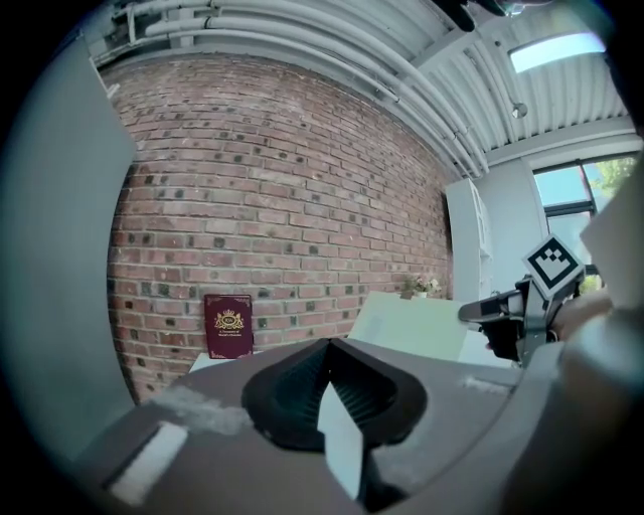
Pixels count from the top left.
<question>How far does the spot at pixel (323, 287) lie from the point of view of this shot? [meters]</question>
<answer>0.639 m</answer>
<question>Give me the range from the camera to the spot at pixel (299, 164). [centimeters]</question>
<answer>60.7 cm</answer>
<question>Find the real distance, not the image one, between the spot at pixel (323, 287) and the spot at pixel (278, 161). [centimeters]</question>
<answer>58.0 cm</answer>
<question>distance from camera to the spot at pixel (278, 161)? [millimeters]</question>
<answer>565 mm</answer>
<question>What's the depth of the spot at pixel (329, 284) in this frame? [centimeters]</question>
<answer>65.3 cm</answer>
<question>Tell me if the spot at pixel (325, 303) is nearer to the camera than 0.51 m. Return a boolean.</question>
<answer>False</answer>
